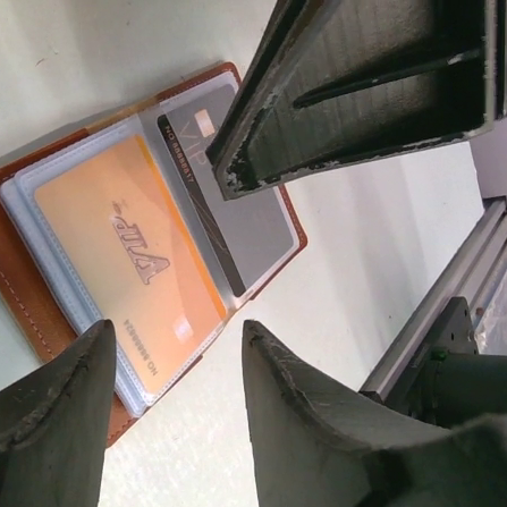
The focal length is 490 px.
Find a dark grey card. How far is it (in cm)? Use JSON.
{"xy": [248, 227], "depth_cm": 23.0}
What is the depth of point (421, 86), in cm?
14.5
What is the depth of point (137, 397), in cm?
17.9
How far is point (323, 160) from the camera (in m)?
0.156
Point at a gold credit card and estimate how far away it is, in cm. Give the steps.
Position in the image: (104, 203)
Edges: (85, 162), (192, 353)
Apparent span = sqrt((192 - 85)^2 + (353 - 162)^2) = 219 px
Physical span ≈ 8.5 cm
Distance from the camera = focal length * physical span / apparent span = 490 * 8.5 / 219 = 19.0 cm
